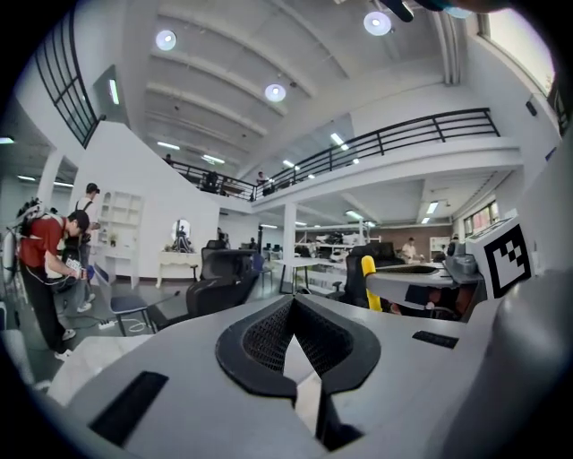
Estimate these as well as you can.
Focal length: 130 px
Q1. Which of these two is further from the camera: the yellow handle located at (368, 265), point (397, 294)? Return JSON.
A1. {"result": "yellow handle located at (368, 265)"}

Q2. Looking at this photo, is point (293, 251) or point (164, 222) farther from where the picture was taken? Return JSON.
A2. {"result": "point (293, 251)"}

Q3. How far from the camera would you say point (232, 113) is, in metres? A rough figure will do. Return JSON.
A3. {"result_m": 4.2}

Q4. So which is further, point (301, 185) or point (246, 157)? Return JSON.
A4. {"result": "point (246, 157)"}

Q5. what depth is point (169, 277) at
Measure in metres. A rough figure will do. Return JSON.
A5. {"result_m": 2.4}

